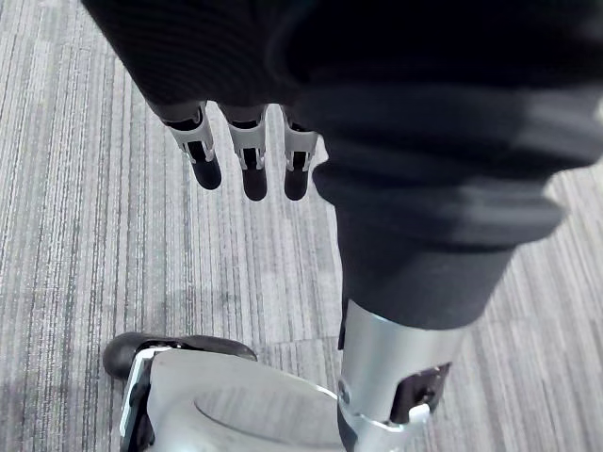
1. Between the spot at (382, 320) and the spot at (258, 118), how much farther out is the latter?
Something like 66 millimeters.
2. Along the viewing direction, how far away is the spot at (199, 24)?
Maybe 57 millimeters.
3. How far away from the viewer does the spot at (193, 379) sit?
The depth is 191 millimeters.
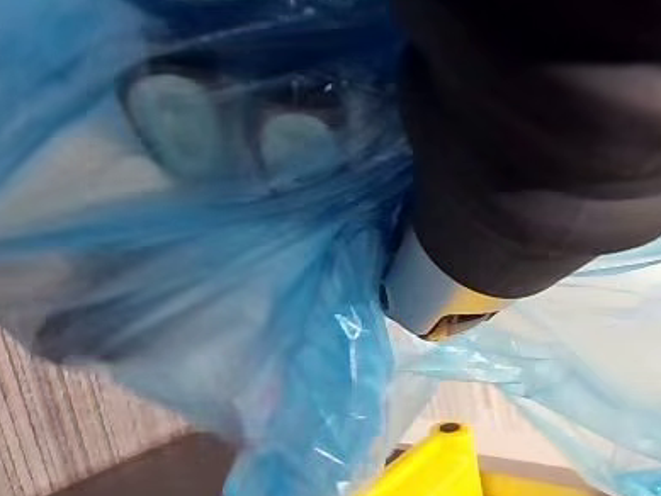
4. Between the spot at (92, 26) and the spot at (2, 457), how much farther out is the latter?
Something like 441 millimeters.
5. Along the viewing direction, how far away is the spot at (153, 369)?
Maybe 163 millimeters.
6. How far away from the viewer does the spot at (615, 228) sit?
The depth is 72 millimeters.
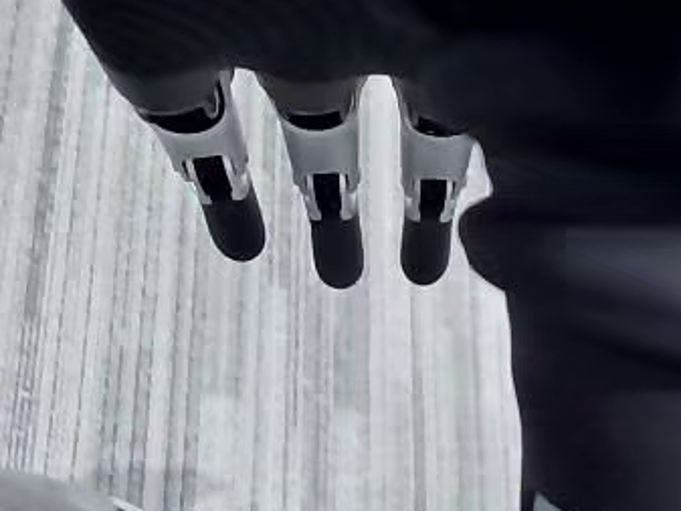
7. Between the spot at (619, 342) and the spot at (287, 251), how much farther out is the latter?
Something like 433 millimeters.
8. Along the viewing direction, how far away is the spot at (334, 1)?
Maybe 72 millimeters.
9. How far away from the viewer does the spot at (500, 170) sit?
The depth is 67 millimeters.
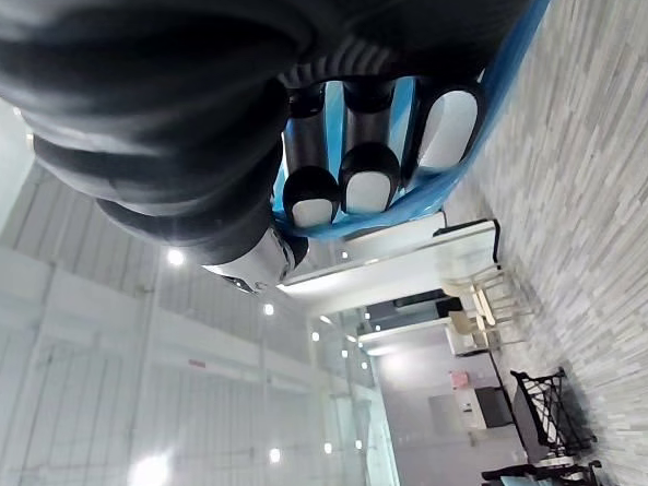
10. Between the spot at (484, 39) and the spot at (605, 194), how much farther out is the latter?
Something like 1323 millimeters.
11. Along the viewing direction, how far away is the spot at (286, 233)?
Maybe 121 millimeters.
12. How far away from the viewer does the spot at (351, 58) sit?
The depth is 70 millimeters.
